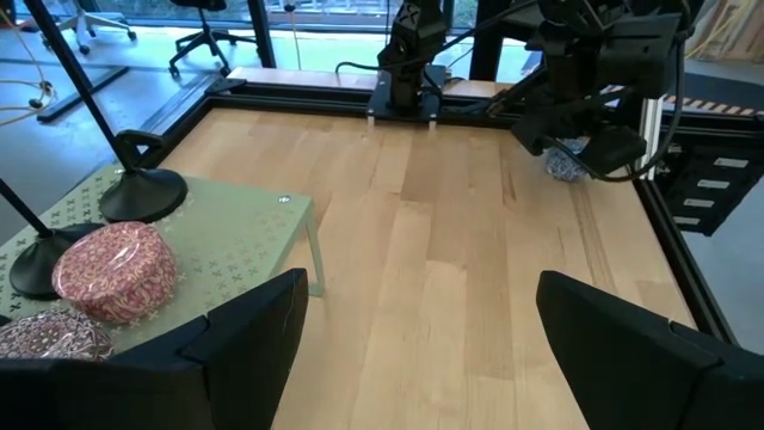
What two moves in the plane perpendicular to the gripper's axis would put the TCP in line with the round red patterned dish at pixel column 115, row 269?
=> left 17.4 centimeters, down 5.3 centimeters
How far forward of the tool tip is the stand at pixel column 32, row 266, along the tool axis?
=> approximately 14.3 centimeters
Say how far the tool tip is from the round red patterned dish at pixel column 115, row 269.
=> approximately 21.3 centimeters
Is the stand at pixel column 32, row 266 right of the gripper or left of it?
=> left
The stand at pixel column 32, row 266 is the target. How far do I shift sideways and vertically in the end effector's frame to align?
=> left 25.8 centimeters, down 6.8 centimeters
